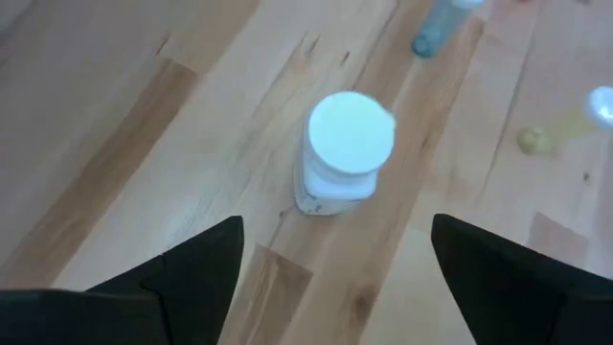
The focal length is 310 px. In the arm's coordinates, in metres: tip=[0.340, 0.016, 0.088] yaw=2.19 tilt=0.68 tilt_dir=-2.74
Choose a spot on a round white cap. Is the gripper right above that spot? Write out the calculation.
Round white cap: pixel (351, 124)
Going straight down, the gripper lands at: (300, 251)
Gap right in the image ≈ 0.011 m
Gap up in the image ≈ 0.048 m
Image right, in the arm's axes = (cos(yaw), sin(yaw)) = (cos(2.19), sin(2.19)) = (-0.580, 0.814)
Image up, in the arm's axes = (-sin(yaw), cos(yaw)) = (-0.814, -0.580)
Move = gap right × image right + gap up × image up = 0.011 × (-0.580, 0.814) + 0.048 × (-0.814, -0.580) = (-0.045, -0.019) m
Goal = tip + move = (0.340, 0.016) + (-0.045, -0.019) = (0.295, -0.003) m
Length of the move = √((-0.045)² + (-0.019)²) = 0.049 m
Lined up (within 0.02 m)? 0.049 ≥ 0.02, so no
